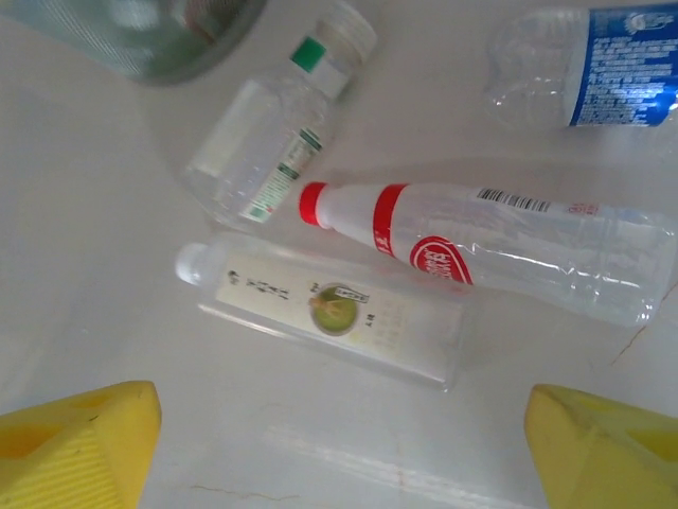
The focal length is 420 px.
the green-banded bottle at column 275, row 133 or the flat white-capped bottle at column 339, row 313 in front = The flat white-capped bottle
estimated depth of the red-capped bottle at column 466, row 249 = 0.214 meters
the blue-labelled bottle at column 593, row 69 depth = 0.195 meters
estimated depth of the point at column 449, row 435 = 0.257 meters
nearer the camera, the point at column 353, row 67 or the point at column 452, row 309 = The point at column 452, row 309
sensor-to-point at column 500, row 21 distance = 0.268 meters
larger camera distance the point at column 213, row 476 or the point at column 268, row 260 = The point at column 213, row 476
